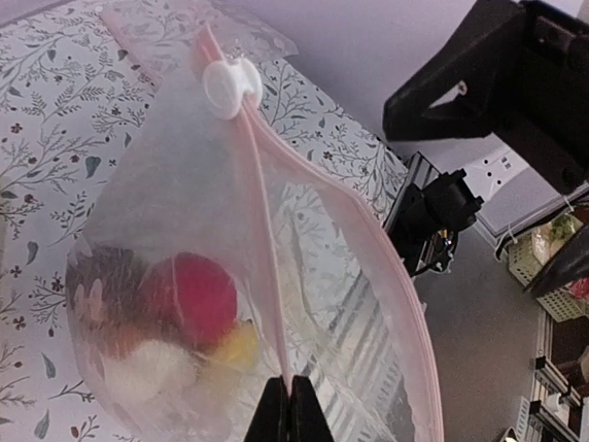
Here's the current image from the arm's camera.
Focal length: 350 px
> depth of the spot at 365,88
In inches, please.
26.9 in or so.
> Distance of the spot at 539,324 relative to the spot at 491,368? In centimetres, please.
Just about 27.3 cm.
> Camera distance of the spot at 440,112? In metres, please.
Maybe 0.137 m.
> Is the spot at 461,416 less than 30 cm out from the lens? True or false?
False
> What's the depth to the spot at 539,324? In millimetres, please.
About 685 mm from the camera.
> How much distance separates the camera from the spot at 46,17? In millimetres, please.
Around 436 mm.
